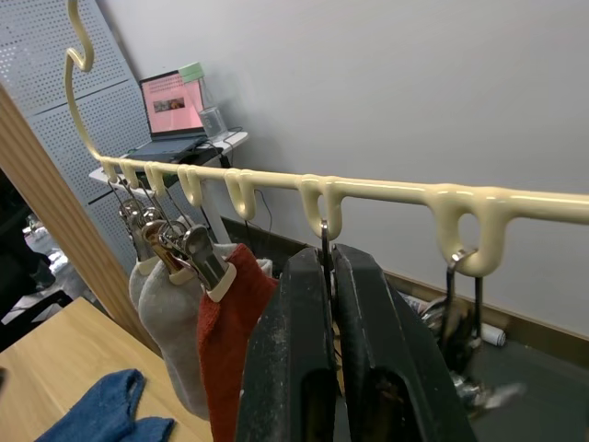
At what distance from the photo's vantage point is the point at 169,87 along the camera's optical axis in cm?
128.2

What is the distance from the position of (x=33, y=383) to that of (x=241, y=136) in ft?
2.832

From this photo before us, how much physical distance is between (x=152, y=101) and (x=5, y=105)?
105.0cm

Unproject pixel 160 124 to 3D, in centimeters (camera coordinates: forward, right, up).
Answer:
(136.7, -51.5, 35.8)

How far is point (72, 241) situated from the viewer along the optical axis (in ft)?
1.477

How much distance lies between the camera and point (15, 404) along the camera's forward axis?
1.390 ft

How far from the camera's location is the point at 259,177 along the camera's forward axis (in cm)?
12.6

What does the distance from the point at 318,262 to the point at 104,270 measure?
18.96 inches

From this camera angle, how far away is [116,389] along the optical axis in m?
0.384

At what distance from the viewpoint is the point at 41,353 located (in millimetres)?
489

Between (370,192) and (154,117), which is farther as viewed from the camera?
(154,117)

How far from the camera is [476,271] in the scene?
90mm

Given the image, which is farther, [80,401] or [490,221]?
[80,401]

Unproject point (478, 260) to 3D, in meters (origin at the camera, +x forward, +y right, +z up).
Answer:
(0.089, 0.045, -0.010)

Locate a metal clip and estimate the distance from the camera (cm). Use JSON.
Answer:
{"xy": [324, 241], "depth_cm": 10.2}

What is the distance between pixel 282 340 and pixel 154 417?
358 mm

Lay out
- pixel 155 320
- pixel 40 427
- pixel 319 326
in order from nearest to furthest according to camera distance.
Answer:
pixel 319 326, pixel 155 320, pixel 40 427

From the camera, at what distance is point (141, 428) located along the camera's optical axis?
340 mm
